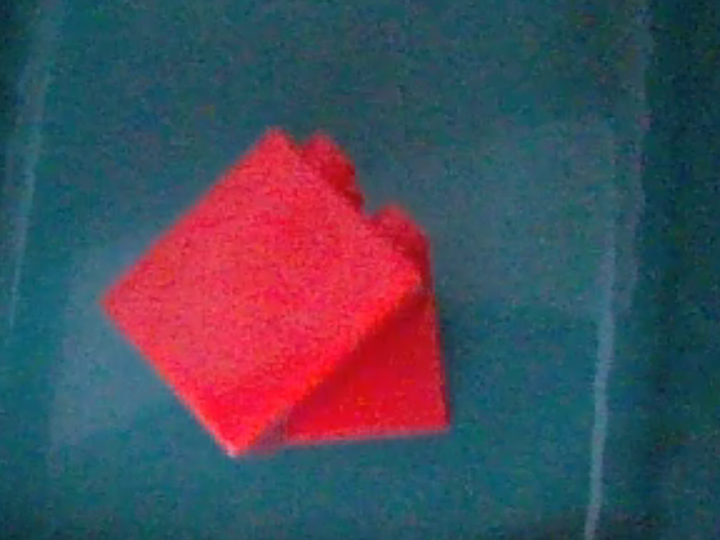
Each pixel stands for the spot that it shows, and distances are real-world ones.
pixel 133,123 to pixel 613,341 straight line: 11 centimetres
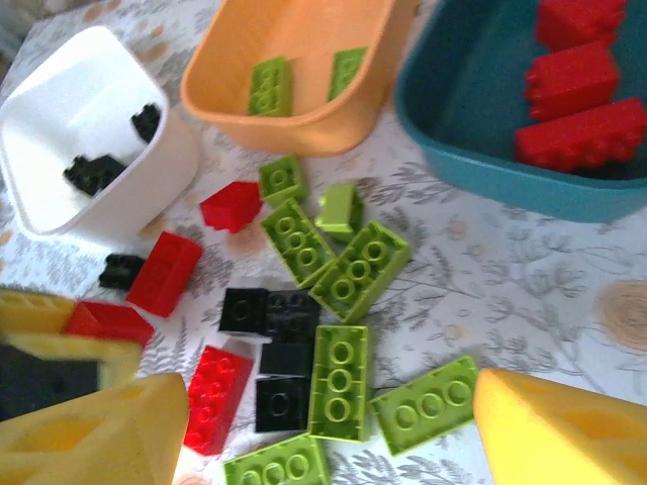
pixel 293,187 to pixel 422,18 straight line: 20 centimetres
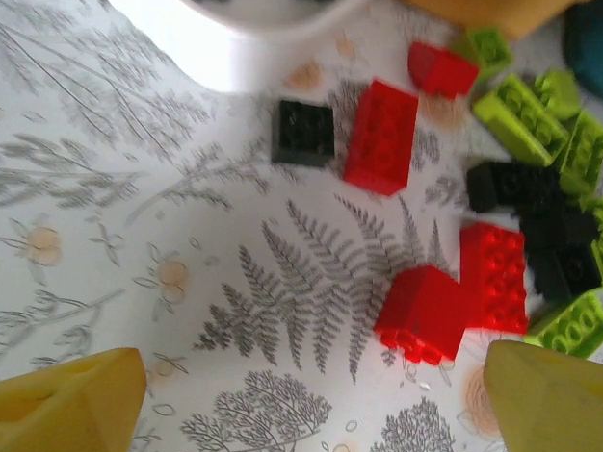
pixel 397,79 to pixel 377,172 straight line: 9 centimetres
